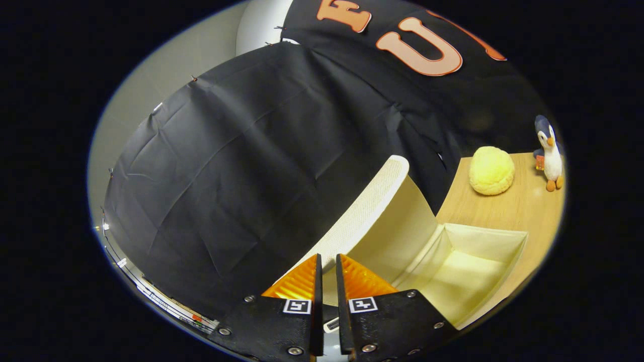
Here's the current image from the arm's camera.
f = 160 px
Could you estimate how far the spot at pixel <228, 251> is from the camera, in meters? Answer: 0.509 meters
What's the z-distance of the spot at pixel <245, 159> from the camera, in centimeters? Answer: 55.3 centimeters
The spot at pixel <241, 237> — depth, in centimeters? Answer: 53.2 centimeters
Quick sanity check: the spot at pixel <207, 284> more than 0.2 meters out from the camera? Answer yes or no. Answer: yes
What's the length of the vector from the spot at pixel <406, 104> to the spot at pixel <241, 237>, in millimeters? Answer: 998 millimeters
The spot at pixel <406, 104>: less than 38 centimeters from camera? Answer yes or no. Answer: no
